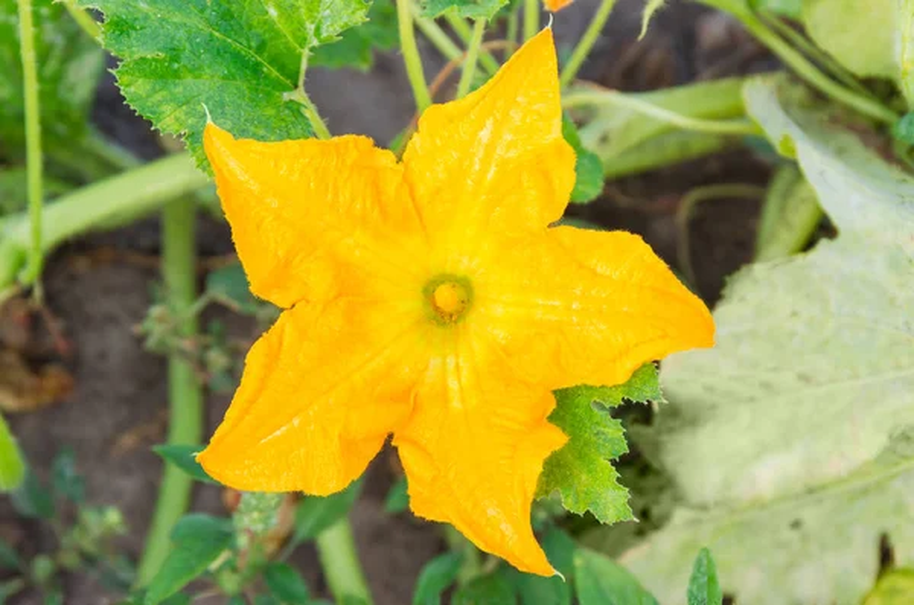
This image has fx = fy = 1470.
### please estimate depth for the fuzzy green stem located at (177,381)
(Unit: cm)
Around 61.4cm.

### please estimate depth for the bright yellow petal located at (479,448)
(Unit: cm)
Around 40.2cm.

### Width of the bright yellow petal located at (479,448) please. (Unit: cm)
4.4cm or so.

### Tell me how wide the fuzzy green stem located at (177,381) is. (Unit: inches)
It's about 0.5in across.

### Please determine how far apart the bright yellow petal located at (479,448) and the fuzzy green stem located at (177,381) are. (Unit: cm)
They're about 24.6cm apart.

